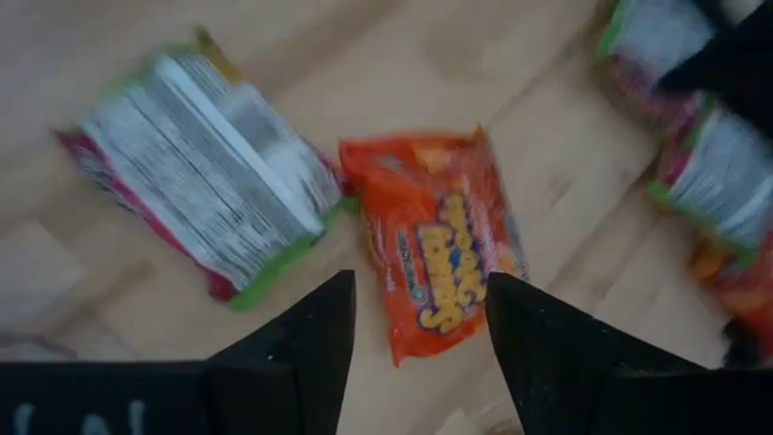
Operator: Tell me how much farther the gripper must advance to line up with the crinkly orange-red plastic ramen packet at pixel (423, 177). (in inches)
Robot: 6.0 in
